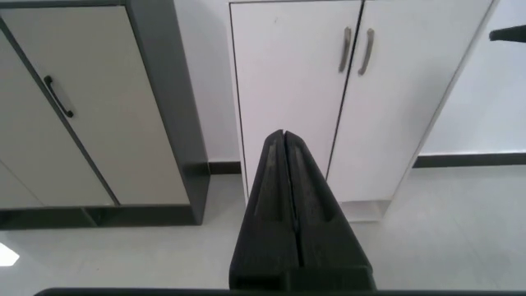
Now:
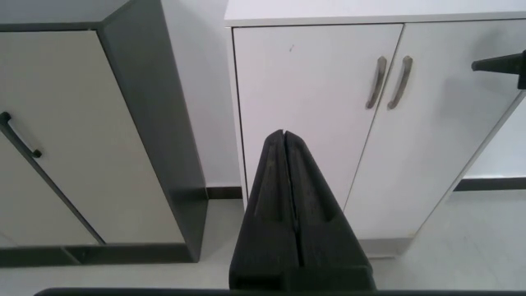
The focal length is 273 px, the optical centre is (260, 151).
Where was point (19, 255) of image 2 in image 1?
[44, 217]
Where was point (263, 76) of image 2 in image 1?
[254, 44]
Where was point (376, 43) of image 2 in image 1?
[342, 16]
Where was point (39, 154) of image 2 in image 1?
[71, 115]
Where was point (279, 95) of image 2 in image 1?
[267, 61]
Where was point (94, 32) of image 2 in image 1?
[123, 7]
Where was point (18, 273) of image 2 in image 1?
[42, 234]
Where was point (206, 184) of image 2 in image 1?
[208, 159]
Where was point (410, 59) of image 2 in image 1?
[372, 31]
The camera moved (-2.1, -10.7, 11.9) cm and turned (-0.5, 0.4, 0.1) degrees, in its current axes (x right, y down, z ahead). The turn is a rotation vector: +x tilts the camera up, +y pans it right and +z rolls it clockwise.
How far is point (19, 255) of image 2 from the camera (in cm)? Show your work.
In image 1: (44, 217)
Lens distortion: small
With the camera's turn undone = (44, 217) rotated by (0.5, -0.4, -0.1) degrees = (41, 215)
Parallax in y = 215 − 255 = -40 px
Pixels from centre = 215 − 151 = 64 px
Depth = (focal length × move down − pixels from centre × move ahead) / parallax = (273 × (-10.7) − 64 × 11.9) / (-40) = (-2921.1 − 761.6) / (-40) = -3682.7 / (-40) = 92.1 cm
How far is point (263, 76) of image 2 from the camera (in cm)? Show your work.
In image 1: (254, 44)
Lens distortion: small
With the camera's turn undone = (254, 44) rotated by (0.5, -0.4, -0.1) degrees = (252, 41)
Parallax in y = 41 − 76 = -35 px
Pixels from centre = 41 − 151 = -110 px
Depth = (focal length × move down − pixels from centre × move ahead) / parallax = (273 × (-10.7) − (-110) × 11.9) / (-35) = (-2921.1 − (-1309)) / (-35) = -1612.1 / (-35) = 46.1 cm
